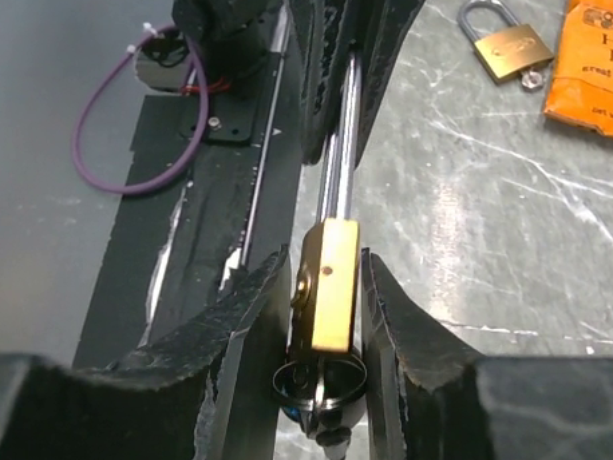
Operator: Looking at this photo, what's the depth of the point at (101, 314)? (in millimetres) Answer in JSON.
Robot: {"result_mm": 451}
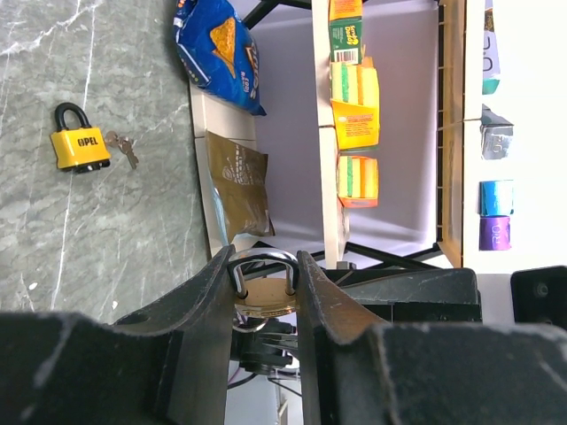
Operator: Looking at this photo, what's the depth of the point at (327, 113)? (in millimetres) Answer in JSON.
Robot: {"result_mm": 513}
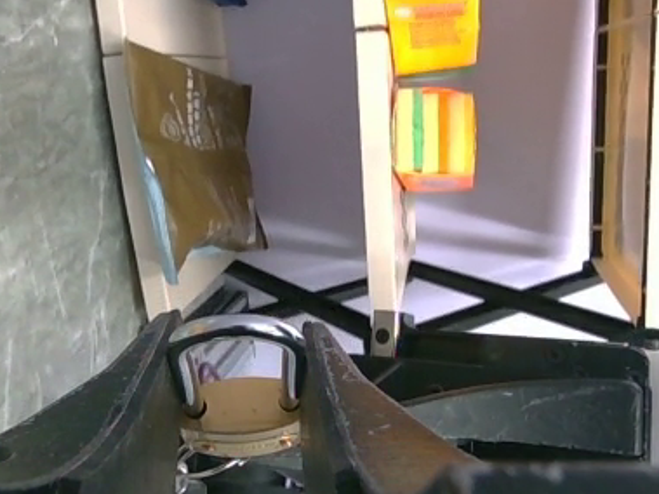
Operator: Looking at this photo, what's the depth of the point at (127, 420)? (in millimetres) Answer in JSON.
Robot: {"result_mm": 87}
